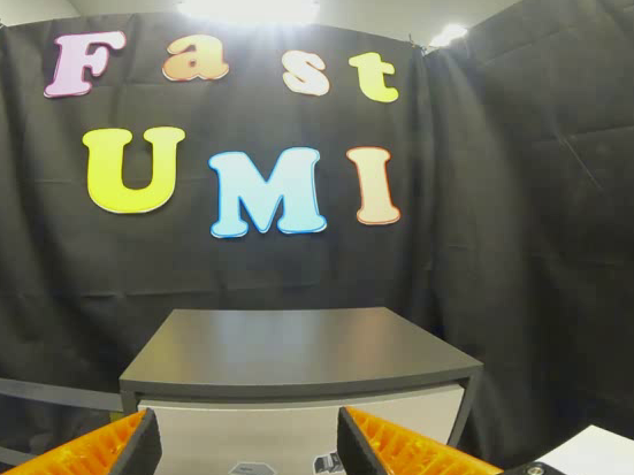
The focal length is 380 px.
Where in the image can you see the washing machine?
(6, 433)

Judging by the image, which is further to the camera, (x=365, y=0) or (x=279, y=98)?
(x=365, y=0)

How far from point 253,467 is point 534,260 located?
93.9cm

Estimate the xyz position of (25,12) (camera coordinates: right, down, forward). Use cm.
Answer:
(-156.9, -157.6, 127.8)

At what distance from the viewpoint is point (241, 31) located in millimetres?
1207

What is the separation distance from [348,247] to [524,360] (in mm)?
673

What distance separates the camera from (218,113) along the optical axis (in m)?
1.151

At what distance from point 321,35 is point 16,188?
4.168 feet

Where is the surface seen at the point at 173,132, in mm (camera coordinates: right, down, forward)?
(-448, -394, 1107)

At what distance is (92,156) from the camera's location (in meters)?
1.002

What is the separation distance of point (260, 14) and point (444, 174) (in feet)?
3.287

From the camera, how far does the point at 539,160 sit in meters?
0.932

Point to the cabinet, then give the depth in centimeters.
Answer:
[299,381], 32.3 centimeters

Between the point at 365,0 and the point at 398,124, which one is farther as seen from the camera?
the point at 365,0

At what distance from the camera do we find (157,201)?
3.527 feet

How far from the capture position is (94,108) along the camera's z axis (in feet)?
3.320

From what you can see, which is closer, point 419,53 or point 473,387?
point 473,387

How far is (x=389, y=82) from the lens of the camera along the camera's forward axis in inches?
52.41

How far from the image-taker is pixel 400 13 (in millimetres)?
2654
